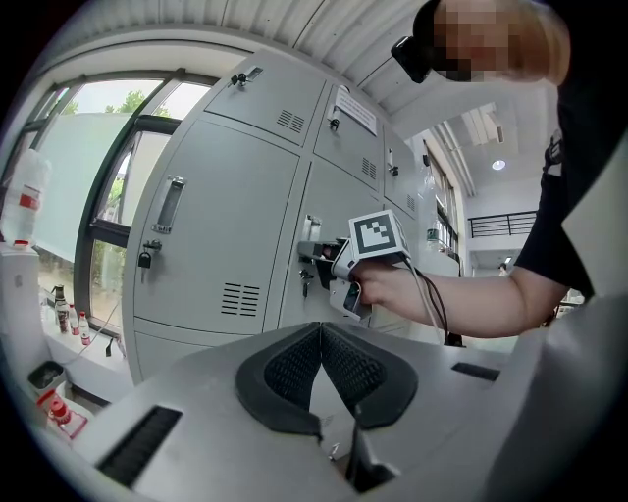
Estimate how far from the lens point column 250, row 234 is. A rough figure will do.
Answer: 271 mm
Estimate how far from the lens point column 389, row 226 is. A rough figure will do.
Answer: 187 mm
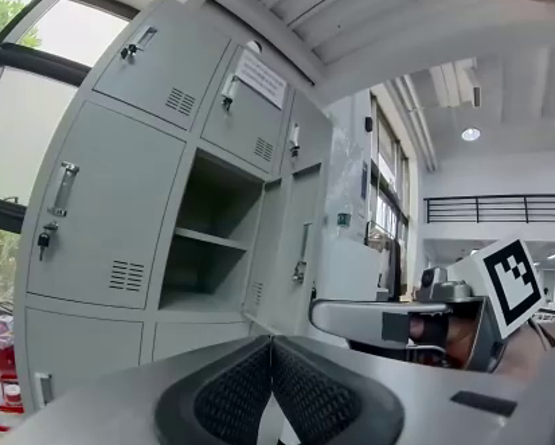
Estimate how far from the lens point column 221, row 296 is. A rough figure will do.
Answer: 685 mm
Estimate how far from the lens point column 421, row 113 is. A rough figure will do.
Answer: 4267 mm
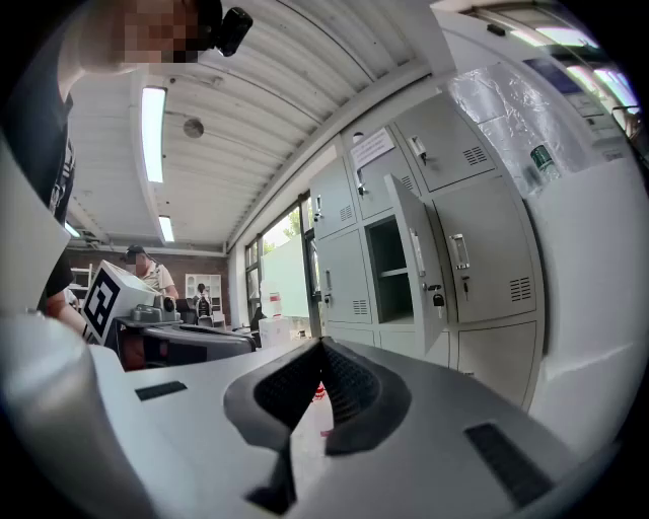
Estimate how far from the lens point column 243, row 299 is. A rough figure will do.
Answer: 3609 mm
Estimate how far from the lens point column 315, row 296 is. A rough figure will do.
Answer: 1966 mm
